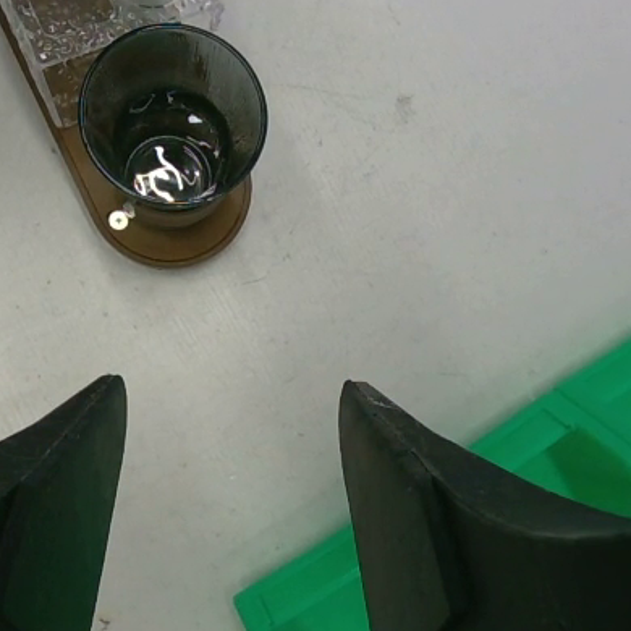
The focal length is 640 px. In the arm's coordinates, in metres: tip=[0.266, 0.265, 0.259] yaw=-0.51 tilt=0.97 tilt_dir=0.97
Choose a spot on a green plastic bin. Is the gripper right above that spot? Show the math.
Green plastic bin: at (604, 434)
Where the gripper would land: (178, 383)
Gap right in the image ≈ 0.246 m
Gap up in the image ≈ -0.028 m
Image right, in the arm's axes = (cos(yaw), sin(yaw)) = (cos(-0.51), sin(-0.51)) = (0.873, -0.488)
Image up, in the arm's axes = (-sin(yaw), cos(yaw)) = (0.488, 0.873)
Move = gap right · image right + gap up · image up = 0.246 · (0.873, -0.488) + (-0.028) · (0.488, 0.873) = (0.201, -0.144) m
Target = tip + move = (0.266, 0.265) + (0.201, -0.144) = (0.467, 0.121) m
Distance to move = √(0.201² + (-0.144)²) = 0.247 m
Lined up (within 0.02 m)? 0.247 ≥ 0.02, so no
